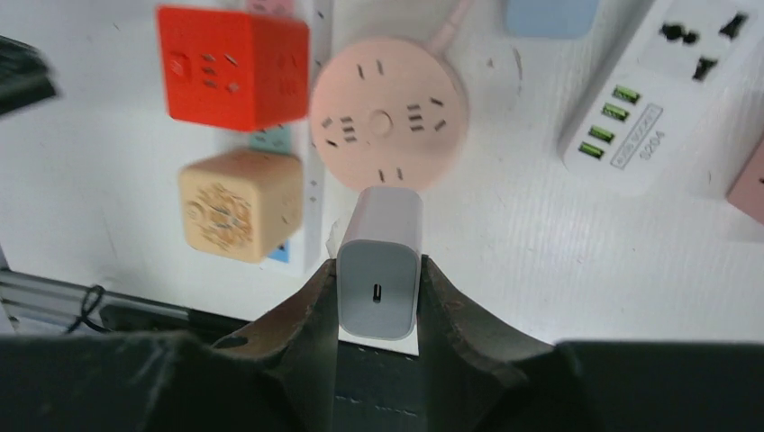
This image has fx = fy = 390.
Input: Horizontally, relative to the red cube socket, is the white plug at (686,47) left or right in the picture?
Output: right
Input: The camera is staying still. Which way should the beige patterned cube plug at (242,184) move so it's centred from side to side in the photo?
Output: right
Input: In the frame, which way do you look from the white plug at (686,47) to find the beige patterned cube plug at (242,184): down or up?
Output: down
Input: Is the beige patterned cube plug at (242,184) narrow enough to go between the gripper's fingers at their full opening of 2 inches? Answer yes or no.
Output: no
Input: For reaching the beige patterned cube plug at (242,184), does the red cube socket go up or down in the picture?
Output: down
